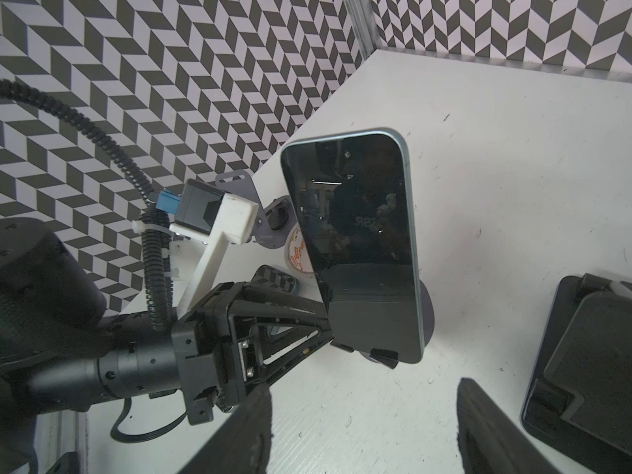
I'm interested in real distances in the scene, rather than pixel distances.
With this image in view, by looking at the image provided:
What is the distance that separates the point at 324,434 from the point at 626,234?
0.29m

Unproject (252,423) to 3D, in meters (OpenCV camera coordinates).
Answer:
(-0.018, 0.051, 0.077)

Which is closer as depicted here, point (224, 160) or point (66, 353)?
point (66, 353)

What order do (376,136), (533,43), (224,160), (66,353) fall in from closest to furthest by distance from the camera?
(376,136), (66,353), (533,43), (224,160)

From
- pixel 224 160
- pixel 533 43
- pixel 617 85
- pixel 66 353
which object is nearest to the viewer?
pixel 66 353

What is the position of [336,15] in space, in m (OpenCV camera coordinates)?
(0.042, -0.379, 0.500)

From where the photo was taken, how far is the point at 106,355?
0.20 meters

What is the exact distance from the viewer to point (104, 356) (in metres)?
0.20

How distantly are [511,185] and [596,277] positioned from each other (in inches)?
4.34

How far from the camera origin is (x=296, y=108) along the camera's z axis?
21.00 inches

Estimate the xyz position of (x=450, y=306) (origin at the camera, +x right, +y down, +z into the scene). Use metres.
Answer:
(0.121, 0.059, 0.221)

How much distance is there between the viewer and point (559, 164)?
0.23 m

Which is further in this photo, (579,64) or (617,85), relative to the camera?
(579,64)

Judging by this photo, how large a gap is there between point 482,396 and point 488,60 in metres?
0.45

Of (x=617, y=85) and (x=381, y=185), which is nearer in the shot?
(x=381, y=185)

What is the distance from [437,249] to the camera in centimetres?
25.3

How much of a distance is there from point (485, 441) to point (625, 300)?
8.8 centimetres

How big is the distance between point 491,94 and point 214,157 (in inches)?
17.37

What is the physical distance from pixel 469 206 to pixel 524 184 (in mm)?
55

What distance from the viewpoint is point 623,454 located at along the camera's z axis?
124 millimetres

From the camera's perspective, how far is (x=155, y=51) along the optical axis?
0.40m

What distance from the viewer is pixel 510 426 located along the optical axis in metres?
0.06

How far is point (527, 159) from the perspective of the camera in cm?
25.2
